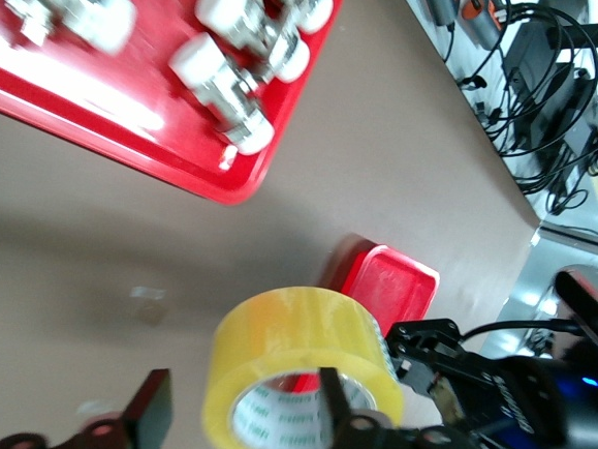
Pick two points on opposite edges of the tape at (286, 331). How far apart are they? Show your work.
Physical size ≈ 12.1 cm
Edge pixels: (204, 426), (379, 331)
Size in pixels = √((379 − 204)² + (426 − 331)²) = 199 px
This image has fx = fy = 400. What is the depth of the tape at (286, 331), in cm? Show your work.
Distance from the camera = focal length × physical size / size in pixels = 400 × 12.1 / 199 = 24.3 cm
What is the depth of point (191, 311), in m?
0.449
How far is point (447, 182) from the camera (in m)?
0.708
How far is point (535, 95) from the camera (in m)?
0.781
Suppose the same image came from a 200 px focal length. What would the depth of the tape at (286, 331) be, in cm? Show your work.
Distance from the camera = focal length × physical size / size in pixels = 200 × 12.1 / 199 = 12.2 cm
